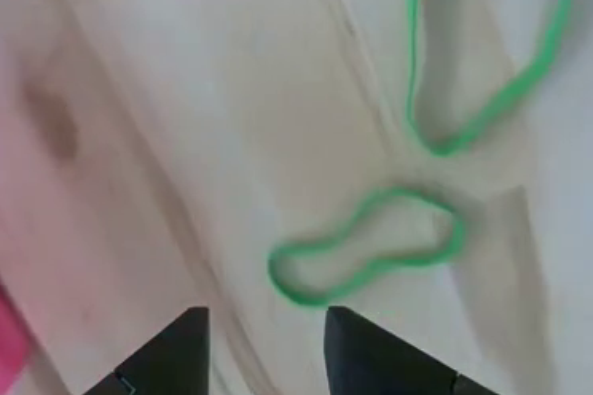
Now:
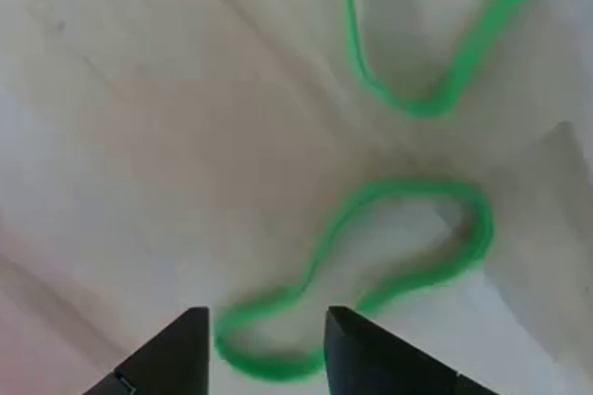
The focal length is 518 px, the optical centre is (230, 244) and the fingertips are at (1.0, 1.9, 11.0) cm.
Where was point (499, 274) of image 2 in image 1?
[459, 273]
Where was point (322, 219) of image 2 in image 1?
[359, 201]
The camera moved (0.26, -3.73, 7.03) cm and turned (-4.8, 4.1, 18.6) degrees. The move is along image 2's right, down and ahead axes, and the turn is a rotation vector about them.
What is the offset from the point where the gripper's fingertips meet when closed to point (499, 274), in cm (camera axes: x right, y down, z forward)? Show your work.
In image 1: (459, 273)
Lens distortion: small
Without the rotation = (459, 273) rotated by (4.8, -4.1, -18.6) degrees = (408, 163)
Parallax in y = 163 - 274 = -111 px
Pixels from centre = 163 - 244 = -81 px
Depth = (focal length · move down - pixels from centre · move ahead) / parallax = (518 · (-3.73) - (-81) · 7.03) / (-111) = (-1932.14 - (-569.43)) / (-111) = -1362.71 / (-111) = 12.3 cm
Right of the camera = (x - centre x) · depth / focal length = (499 - 230) · 12.3 / 518 = 6.4 cm
Down from the camera = (y - centre y) · depth / focal length = (274 - 244) · 12.3 / 518 = 0.7 cm
From the fingertips = (right, down, depth) - fingertips = (6.4, 0.7, 12.3) - (1.0, 1.9, 11.0) = (5.4, -1.2, 1.3) cm
Would closing now pinch that exact spot? no
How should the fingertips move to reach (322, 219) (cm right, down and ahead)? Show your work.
In image 1: (359, 201)
Lens distortion: small
Without the rotation = (359, 201) rotated by (4.8, -4.1, -18.6) degrees = (295, 125)
Parallax in y = 125 - 219 = -94 px
Pixels from centre = 125 - 244 = -119 px
Depth = (focal length · move down - pixels from centre · move ahead) / parallax = (518 · (-3.73) - (-119) · 7.03) / (-94) = (-1932.14 - (-836.57)) / (-94) = -1095.57 / (-94) = 11.7 cm
Right of the camera = (x - centre x) · depth / focal length = (322 - 230) · 11.7 / 518 = 2.1 cm
Down from the camera = (y - centre y) · depth / focal length = (219 - 244) · 11.7 / 518 = -0.6 cm
From the fingertips = (right, down, depth) - fingertips = (2.1, -0.6, 11.7) - (1.0, 1.9, 11.0) = (1.1, -2.5, 0.7) cm
Would closing now pinch that exact spot? no
